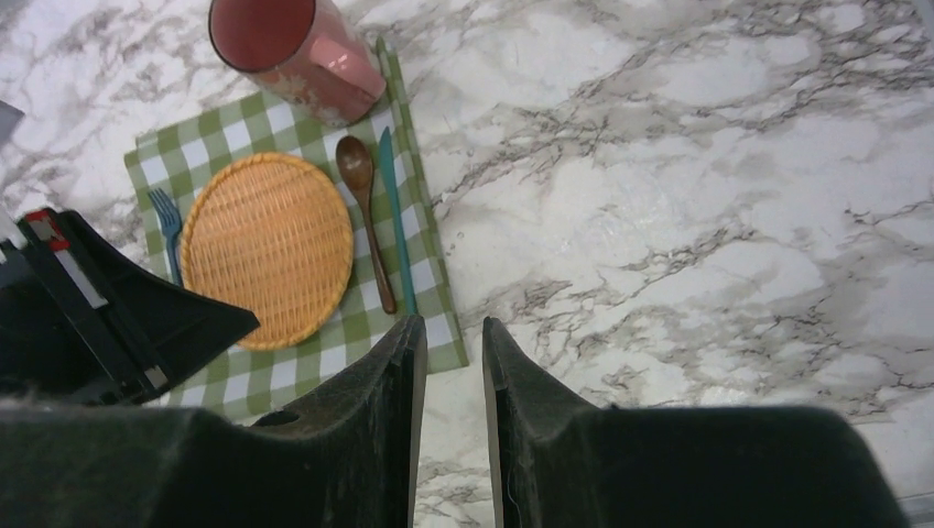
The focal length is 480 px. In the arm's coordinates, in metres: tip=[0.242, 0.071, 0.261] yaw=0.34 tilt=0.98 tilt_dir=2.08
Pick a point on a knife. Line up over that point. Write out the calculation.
Knife: at (387, 160)
Going straight down, the gripper lands at: (538, 316)
Error right in the picture ≈ -0.130 m
Error up in the picture ≈ 0.139 m
Picture right, in the arm's axes = (cos(yaw), sin(yaw)) = (cos(0.34), sin(0.34)) = (0.943, 0.333)
Picture up, in the arm's axes = (-sin(yaw), cos(yaw)) = (-0.333, 0.943)
Move = error right · picture right + error up · picture up = -0.130 · (0.943, 0.333) + 0.139 · (-0.333, 0.943) = (-0.169, 0.088) m
Target = tip + move = (0.242, 0.071) + (-0.169, 0.088) = (0.073, 0.159) m
Distance to move = √((-0.169)² + 0.088²) = 0.191 m
Lined up to begin with (within 0.02 m)? 0.191 ≥ 0.02, so no
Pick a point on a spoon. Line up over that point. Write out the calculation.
Spoon: at (355, 162)
Going straight down, the gripper lands at: (538, 316)
Error right in the picture ≈ -0.154 m
Error up in the picture ≈ 0.135 m
Picture right, in the arm's axes = (cos(yaw), sin(yaw)) = (cos(0.34), sin(0.34)) = (0.943, 0.333)
Picture up, in the arm's axes = (-sin(yaw), cos(yaw)) = (-0.333, 0.943)
Move = error right · picture right + error up · picture up = -0.154 · (0.943, 0.333) + 0.135 · (-0.333, 0.943) = (-0.190, 0.076) m
Target = tip + move = (0.242, 0.071) + (-0.190, 0.076) = (0.052, 0.147) m
Distance to move = √((-0.190)² + 0.076²) = 0.205 m
Lined up to begin with (within 0.02 m)? 0.205 ≥ 0.02, so no
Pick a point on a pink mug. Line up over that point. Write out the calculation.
Pink mug: at (283, 41)
Going straight down, the gripper lands at: (538, 316)
Error right in the picture ≈ -0.157 m
Error up in the picture ≈ 0.191 m
Picture right, in the arm's axes = (cos(yaw), sin(yaw)) = (cos(0.34), sin(0.34)) = (0.943, 0.333)
Picture up, in the arm's axes = (-sin(yaw), cos(yaw)) = (-0.333, 0.943)
Move = error right · picture right + error up · picture up = -0.157 · (0.943, 0.333) + 0.191 · (-0.333, 0.943) = (-0.212, 0.128) m
Target = tip + move = (0.242, 0.071) + (-0.212, 0.128) = (0.030, 0.199) m
Distance to move = √((-0.212)² + 0.128²) = 0.248 m
Lined up to begin with (within 0.02 m)? 0.248 ≥ 0.02, so no
